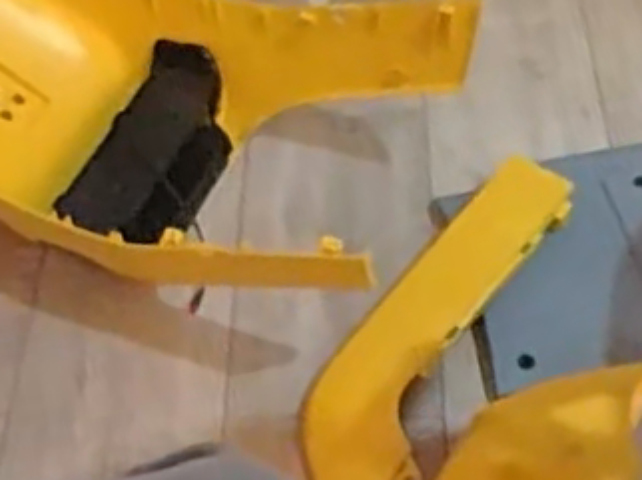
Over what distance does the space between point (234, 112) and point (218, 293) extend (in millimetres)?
201

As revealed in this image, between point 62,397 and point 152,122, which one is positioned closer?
point 62,397

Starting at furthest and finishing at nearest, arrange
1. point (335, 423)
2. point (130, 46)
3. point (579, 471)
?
point (130, 46) > point (335, 423) > point (579, 471)

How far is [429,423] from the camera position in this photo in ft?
3.41

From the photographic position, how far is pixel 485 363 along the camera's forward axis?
1079 millimetres

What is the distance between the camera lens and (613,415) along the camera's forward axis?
36.74 inches

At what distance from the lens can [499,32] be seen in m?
1.37

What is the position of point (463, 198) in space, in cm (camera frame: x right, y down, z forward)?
(14.5, -4.3, 116.5)

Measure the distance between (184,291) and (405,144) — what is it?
313mm

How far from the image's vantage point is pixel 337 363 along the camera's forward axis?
1.06m

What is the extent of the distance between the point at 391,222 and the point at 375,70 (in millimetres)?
169

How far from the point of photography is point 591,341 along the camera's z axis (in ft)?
3.53

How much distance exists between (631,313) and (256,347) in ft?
1.16

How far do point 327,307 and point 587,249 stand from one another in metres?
0.27

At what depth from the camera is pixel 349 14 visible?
110.7 cm

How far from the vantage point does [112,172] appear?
3.820ft

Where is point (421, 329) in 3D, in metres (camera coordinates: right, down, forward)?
(0.091, 0.080, 1.047)

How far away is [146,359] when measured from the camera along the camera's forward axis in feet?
3.55

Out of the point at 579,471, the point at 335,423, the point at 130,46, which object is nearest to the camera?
the point at 579,471

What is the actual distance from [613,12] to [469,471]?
62.2 cm

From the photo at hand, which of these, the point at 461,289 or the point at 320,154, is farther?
the point at 320,154

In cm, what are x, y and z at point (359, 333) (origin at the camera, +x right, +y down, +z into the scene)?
(3.6, 8.6, 107.0)
